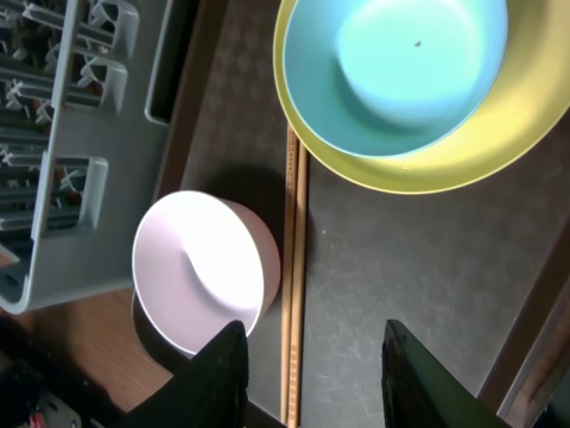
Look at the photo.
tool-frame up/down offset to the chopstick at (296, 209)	Down 0.05 meters.
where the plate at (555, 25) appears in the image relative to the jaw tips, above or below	Above.
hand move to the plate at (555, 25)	Right 0.13 meters, up 0.08 meters, forward 0.16 meters.
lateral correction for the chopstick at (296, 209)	Left.
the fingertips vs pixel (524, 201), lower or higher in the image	Lower.
